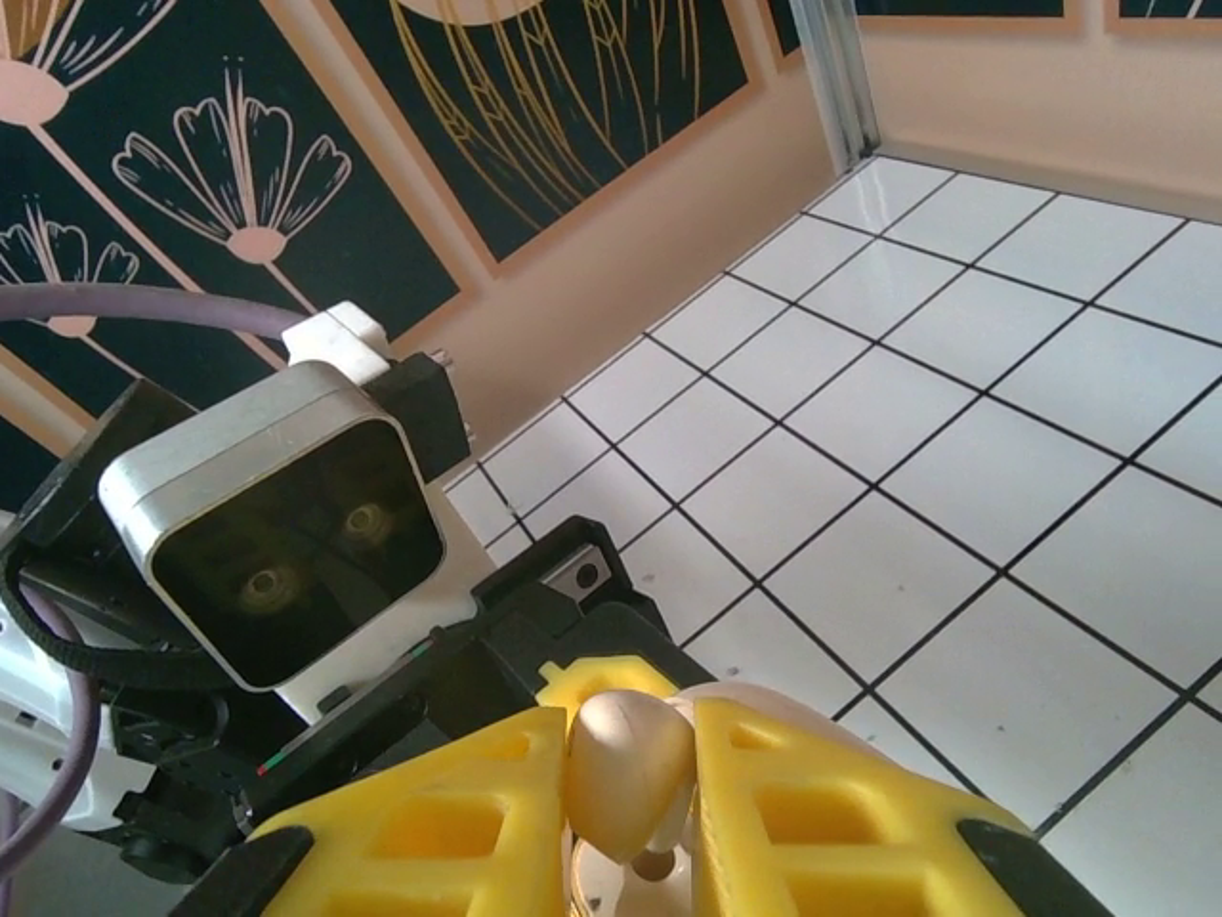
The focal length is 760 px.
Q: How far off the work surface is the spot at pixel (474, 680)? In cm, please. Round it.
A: 28 cm
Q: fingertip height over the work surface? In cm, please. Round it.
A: 31 cm
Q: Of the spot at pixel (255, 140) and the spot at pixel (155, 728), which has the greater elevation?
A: the spot at pixel (255, 140)
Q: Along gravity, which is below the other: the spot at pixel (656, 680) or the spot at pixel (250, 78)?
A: the spot at pixel (656, 680)
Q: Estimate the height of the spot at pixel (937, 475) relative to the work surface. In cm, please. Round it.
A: 0 cm
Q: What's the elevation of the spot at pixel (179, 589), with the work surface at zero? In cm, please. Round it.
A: 34 cm
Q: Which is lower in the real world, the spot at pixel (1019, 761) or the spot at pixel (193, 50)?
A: the spot at pixel (1019, 761)
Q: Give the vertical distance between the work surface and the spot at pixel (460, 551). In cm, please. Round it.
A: 29 cm
